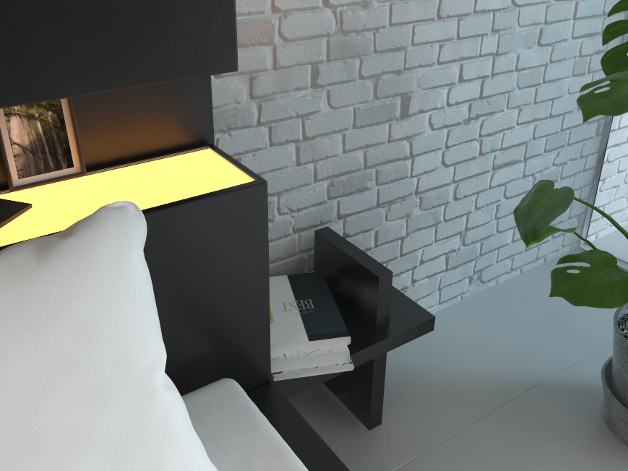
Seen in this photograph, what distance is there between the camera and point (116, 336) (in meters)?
0.80

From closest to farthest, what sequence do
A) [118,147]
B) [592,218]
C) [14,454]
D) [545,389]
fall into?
[14,454] → [118,147] → [545,389] → [592,218]

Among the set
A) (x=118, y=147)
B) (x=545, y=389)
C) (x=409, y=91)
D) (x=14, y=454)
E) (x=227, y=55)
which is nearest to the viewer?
(x=14, y=454)

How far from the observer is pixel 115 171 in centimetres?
111

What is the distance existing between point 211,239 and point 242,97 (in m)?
0.40

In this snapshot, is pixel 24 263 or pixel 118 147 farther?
pixel 118 147

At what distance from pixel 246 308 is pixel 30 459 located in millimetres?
511

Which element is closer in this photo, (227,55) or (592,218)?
(227,55)

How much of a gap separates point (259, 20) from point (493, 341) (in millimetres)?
1200

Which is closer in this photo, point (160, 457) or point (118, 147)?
point (160, 457)

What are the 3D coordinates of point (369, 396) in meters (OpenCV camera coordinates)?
(0.13, 0.39, 1.59)

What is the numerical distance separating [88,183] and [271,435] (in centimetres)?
51

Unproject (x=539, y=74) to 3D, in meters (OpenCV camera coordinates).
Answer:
(0.67, -0.48, 1.88)

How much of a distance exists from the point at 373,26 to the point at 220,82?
0.41 m

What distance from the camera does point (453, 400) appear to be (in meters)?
1.73

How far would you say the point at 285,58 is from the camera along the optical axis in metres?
1.35

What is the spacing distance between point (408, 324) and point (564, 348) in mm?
674

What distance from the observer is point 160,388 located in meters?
0.82

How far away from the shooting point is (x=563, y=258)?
155 cm

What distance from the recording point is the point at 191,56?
1.02 metres

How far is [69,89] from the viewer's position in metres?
0.94

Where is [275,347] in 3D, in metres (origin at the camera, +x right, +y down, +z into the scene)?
(-0.08, 0.23, 1.33)

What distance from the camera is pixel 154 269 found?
1.03m
